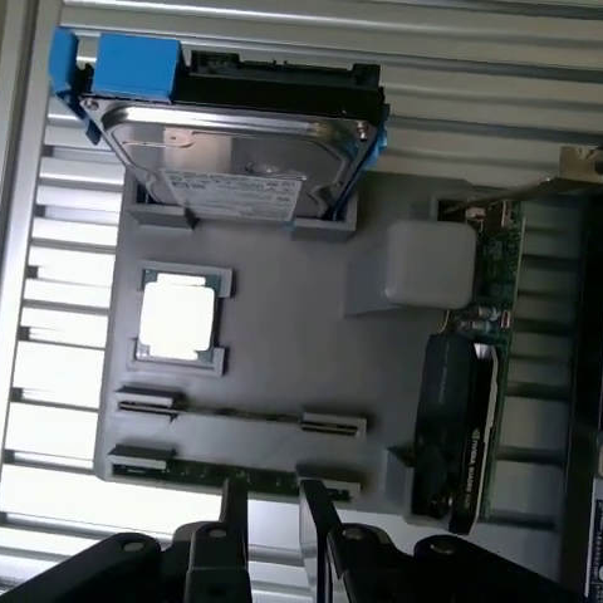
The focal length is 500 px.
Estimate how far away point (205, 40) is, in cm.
32.1
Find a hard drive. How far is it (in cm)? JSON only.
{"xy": [238, 151], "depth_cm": 18.4}
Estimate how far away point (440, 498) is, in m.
0.239
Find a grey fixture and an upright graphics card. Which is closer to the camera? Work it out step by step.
Grey fixture: at (273, 353), depth ~ 30.2 cm
Upright graphics card: at (469, 416), depth ~ 22.6 cm
Comparison: 22.6 < 30.2
Closer to the camera: upright graphics card
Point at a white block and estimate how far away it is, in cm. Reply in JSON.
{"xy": [429, 264], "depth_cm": 16.5}
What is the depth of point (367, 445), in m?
0.298
